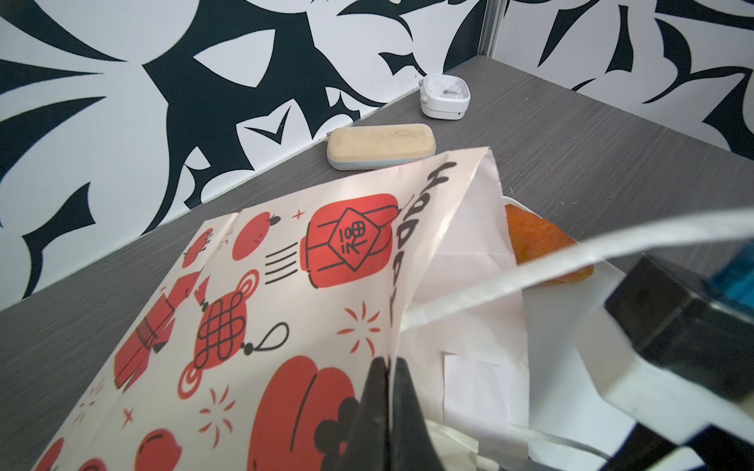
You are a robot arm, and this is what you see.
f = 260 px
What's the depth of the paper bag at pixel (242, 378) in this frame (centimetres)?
13.1 centimetres
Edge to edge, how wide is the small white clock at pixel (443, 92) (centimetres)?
9.5 centimetres
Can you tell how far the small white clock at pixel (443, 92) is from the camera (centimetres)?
50.4 centimetres
